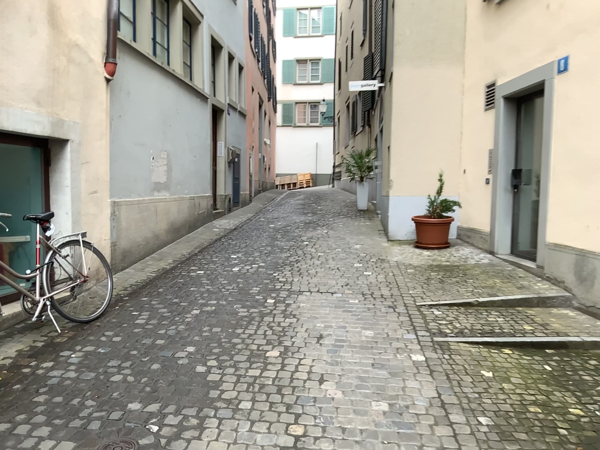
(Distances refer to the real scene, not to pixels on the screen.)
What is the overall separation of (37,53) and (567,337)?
4826mm

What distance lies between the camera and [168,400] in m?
2.85

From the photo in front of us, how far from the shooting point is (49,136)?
429 cm

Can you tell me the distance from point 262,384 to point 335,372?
49cm

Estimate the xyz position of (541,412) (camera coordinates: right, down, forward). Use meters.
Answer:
(1.39, 1.06, 2.82)

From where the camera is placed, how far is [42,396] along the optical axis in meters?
2.86

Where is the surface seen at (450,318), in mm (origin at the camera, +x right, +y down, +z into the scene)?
(1330, 803, 4281)

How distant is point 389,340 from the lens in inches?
149

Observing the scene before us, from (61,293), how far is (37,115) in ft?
4.88

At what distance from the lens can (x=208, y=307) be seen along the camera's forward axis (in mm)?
4566

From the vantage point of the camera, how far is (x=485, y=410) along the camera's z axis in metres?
2.81

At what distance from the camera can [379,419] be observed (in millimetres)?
2674

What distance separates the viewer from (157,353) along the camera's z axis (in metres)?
3.49

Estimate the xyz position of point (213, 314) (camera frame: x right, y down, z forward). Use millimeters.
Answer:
(-714, 776, 4355)

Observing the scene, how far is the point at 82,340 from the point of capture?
3.73m

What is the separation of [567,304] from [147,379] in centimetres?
387

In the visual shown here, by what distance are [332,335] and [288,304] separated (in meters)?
0.84
